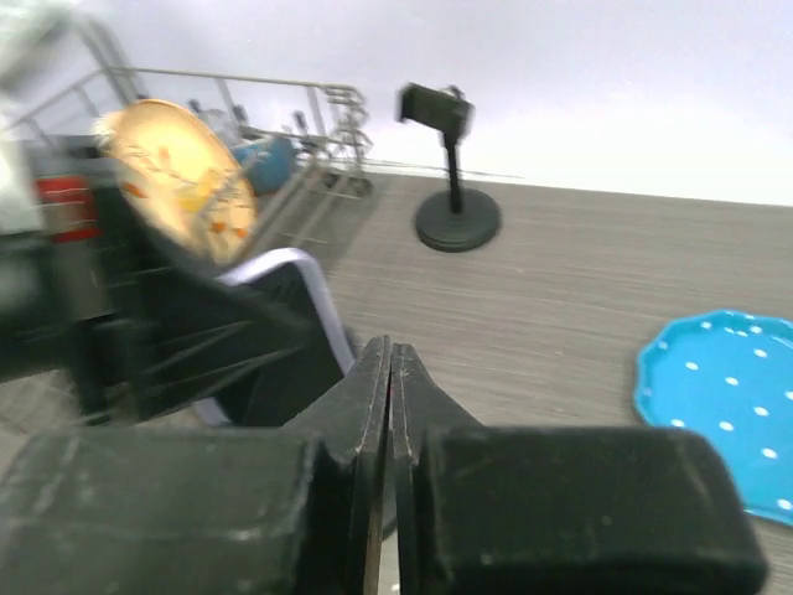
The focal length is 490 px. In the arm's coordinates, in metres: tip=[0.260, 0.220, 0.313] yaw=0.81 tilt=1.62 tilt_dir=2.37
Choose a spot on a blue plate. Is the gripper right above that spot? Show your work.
Blue plate: pixel (714, 377)
Spot straight below the gripper: (462, 582)
Error right in the picture ≈ 0.241 m
Error up in the picture ≈ 0.152 m
Picture right, in the arm's axes = (cos(yaw), sin(yaw)) = (cos(0.81), sin(0.81)) = (0.689, 0.724)
Picture up, in the arm's axes = (-sin(yaw), cos(yaw)) = (-0.724, 0.689)
Move = error right × picture right + error up × picture up = 0.241 × (0.689, 0.724) + 0.152 × (-0.724, 0.689) = (0.056, 0.279) m
Goal = tip + move = (0.260, 0.220) + (0.056, 0.279) = (0.316, 0.499) m
Length of the move = √(0.056² + 0.279²) = 0.285 m
Lined up (within 0.02 m)? 0.285 ≥ 0.02, so no
